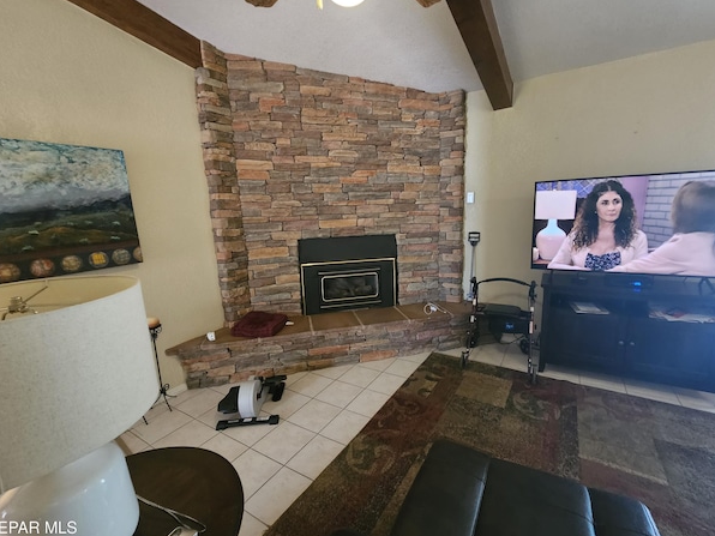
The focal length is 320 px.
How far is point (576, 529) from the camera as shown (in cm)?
102

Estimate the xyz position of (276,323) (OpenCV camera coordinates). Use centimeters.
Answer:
(-74, 51, 299)

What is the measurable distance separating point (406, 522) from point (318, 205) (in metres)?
2.69

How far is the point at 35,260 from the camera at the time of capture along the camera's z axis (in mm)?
1949

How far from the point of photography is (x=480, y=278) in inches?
139

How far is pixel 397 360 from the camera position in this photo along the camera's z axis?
3.16 meters

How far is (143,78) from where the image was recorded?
7.96 ft

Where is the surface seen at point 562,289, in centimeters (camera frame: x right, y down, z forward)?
(170, 18, 263)

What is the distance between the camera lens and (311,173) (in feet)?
10.4

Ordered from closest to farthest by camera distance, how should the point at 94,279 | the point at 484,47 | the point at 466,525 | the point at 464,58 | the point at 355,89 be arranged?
1. the point at 94,279
2. the point at 466,525
3. the point at 484,47
4. the point at 464,58
5. the point at 355,89

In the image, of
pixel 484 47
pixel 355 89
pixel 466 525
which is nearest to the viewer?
pixel 466 525

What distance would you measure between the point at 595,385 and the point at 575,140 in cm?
211

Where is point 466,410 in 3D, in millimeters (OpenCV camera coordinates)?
(792, 1036, 2328)

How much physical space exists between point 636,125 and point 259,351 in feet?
12.2

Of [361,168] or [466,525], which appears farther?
[361,168]

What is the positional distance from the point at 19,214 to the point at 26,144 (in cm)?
40

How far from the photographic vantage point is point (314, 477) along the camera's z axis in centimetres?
183

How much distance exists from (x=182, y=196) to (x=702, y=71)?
4.14 metres

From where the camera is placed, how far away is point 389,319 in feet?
10.5

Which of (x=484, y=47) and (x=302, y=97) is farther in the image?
(x=302, y=97)

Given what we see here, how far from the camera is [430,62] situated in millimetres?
2755

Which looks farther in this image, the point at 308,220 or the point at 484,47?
the point at 308,220

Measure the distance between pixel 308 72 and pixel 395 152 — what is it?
43.3 inches
